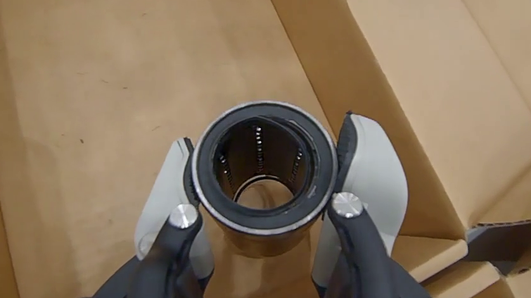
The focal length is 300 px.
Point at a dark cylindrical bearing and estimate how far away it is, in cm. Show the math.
Location: (302, 143)
Edges: (212, 216), (323, 128)
Size in pixels = √((323 - 212)² + (216 - 128)²) = 142 px
True size ≈ 4.8 cm
Depth = focal length · true size / size in pixels = 300 · 4.8 / 142 = 10.1 cm
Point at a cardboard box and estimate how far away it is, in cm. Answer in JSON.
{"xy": [82, 1], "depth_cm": 20.9}
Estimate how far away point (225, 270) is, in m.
0.173
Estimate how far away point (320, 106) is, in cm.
21.0
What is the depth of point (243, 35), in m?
0.218
